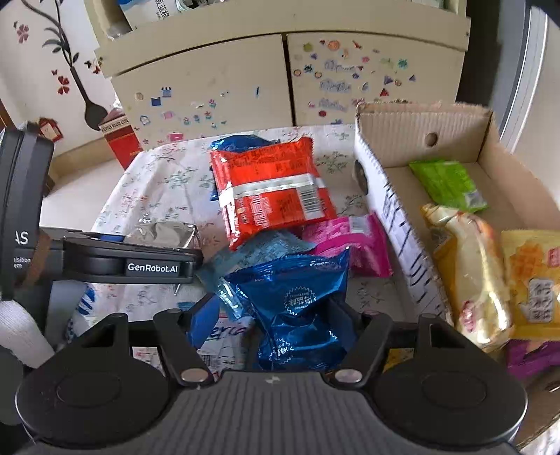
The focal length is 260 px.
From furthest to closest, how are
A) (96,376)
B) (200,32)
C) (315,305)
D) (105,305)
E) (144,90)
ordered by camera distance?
(144,90) > (200,32) > (105,305) > (315,305) > (96,376)

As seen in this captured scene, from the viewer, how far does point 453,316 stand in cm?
13.2

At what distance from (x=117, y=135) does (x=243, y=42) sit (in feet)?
1.563

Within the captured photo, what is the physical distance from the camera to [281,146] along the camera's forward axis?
0.774 feet

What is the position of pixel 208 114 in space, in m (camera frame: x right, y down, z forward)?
(-0.098, -0.192, 0.361)

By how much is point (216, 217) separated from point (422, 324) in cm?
23.5

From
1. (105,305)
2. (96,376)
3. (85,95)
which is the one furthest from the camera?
(85,95)

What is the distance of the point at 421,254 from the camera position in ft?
0.473

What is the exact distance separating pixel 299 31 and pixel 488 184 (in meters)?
0.309

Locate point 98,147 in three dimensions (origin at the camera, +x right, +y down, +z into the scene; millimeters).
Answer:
(-791, -417, 944)

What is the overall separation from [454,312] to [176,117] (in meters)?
0.428

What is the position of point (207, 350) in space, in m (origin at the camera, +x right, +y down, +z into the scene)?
(-0.048, 0.083, 0.179)

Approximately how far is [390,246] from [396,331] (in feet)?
0.433

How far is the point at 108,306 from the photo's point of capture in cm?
22.5

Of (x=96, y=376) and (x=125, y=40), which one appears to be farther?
(x=125, y=40)

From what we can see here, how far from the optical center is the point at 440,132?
0.234m

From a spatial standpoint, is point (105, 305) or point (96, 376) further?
point (105, 305)

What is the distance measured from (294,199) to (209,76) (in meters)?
0.238

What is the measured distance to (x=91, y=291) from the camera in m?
0.151

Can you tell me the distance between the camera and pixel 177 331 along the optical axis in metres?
0.077

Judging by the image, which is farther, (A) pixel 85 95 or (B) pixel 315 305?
(A) pixel 85 95

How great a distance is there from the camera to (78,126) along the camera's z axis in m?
0.835

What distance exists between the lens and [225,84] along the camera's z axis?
32.0 centimetres
